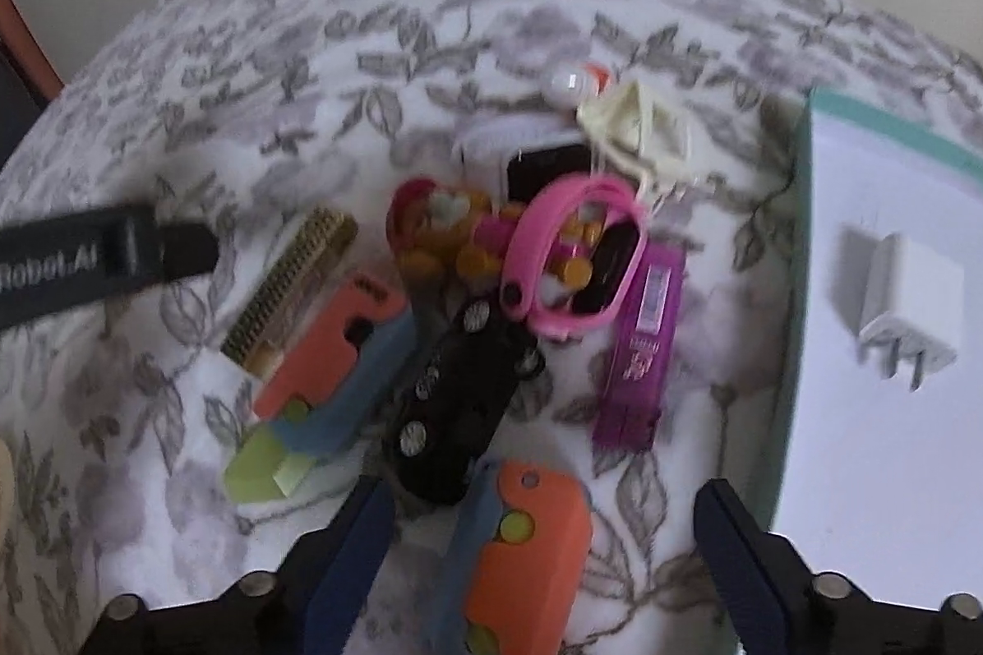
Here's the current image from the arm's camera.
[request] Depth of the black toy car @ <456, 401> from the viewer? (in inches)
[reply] 6.0 in.
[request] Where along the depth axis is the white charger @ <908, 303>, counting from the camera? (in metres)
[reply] 0.150 m.
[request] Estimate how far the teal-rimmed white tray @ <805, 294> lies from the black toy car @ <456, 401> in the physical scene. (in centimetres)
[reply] 12.0 cm.
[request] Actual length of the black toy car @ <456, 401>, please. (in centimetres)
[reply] 6.4 cm.
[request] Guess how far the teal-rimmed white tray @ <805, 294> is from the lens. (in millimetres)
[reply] 154 mm.
